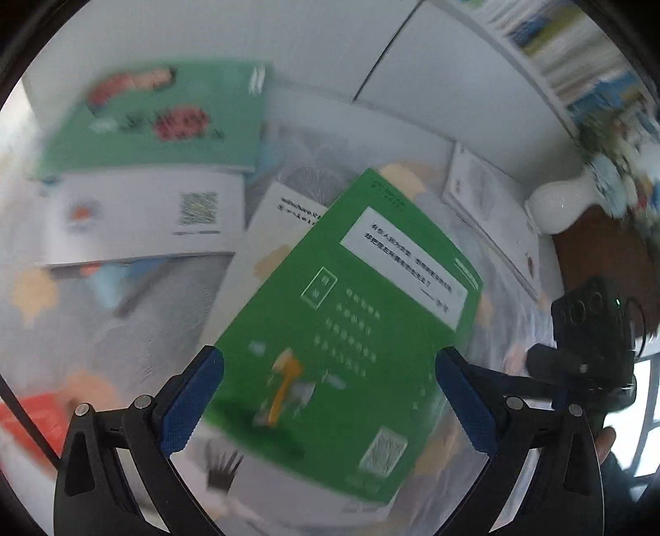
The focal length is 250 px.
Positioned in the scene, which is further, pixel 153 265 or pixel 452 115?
pixel 452 115

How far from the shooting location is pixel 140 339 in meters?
0.105

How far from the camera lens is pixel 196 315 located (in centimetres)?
12.1

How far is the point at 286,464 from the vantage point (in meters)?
0.108

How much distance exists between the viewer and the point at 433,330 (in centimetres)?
16.7

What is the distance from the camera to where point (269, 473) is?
4.17 inches

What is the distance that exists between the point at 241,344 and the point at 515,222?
38.3 centimetres

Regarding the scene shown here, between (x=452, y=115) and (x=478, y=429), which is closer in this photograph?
(x=478, y=429)

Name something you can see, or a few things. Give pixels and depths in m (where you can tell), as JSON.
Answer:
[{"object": "paler green book", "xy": [165, 120], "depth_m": 0.138}, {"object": "grey patterned cloth", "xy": [107, 318]}, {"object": "white vase", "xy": [565, 206]}, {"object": "open white book", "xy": [487, 215], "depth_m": 0.258}, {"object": "QR code", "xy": [199, 208], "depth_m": 0.133}, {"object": "bright green book", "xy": [351, 330], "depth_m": 0.144}]

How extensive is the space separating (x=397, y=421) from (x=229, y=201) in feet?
0.570

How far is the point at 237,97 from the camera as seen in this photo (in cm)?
16.7

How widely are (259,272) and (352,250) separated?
0.061 m

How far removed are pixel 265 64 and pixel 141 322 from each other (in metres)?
0.262

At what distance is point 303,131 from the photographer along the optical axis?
0.636 ft

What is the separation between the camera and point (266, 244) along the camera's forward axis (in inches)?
5.61

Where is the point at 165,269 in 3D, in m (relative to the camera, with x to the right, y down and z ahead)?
(-0.090, -0.003, 0.120)

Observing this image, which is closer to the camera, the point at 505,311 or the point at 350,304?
the point at 350,304

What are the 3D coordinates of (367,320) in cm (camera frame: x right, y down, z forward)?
(2.4, 2.8, 15.0)
